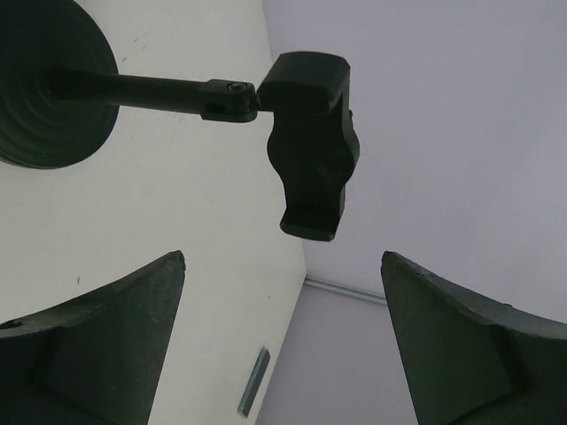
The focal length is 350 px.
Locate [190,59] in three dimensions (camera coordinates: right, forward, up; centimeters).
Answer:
(-10.2, 37.1, 17.0)

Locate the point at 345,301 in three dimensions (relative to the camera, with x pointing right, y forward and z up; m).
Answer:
(0.190, 1.107, -0.266)

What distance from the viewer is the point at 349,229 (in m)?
0.865

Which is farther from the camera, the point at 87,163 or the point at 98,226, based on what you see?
the point at 98,226

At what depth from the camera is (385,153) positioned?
63.4 centimetres

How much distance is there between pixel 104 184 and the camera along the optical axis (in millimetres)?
295

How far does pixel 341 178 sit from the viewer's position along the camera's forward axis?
0.143 meters

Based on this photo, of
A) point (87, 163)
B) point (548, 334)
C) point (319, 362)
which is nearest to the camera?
point (548, 334)

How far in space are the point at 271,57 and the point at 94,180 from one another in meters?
0.377

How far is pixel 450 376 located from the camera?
87mm

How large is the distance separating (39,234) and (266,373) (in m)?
0.779

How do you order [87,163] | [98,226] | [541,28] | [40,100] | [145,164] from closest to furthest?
[40,100] < [87,163] < [98,226] < [145,164] < [541,28]

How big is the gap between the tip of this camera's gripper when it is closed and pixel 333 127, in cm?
5.8

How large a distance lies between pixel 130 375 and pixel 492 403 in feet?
0.299

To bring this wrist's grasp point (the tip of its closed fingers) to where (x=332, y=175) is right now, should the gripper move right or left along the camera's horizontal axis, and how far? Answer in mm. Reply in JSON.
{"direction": "right", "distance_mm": 21}

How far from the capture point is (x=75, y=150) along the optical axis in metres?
0.250

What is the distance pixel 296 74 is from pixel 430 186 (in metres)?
0.619

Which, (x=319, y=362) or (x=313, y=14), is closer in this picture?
(x=313, y=14)

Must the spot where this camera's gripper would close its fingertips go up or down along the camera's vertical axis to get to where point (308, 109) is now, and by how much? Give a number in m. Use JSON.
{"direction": "up", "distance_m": 0.051}

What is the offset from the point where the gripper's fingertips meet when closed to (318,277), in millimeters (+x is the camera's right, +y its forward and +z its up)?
(109, 981, -176)

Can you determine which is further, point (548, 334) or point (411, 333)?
point (411, 333)

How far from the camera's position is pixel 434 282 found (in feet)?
0.344

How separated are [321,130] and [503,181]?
1.954ft

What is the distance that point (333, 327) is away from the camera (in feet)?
3.508

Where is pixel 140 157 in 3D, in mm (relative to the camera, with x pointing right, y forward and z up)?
(-138, 329, 58)

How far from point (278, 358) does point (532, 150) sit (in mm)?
832

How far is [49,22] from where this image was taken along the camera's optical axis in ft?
0.697
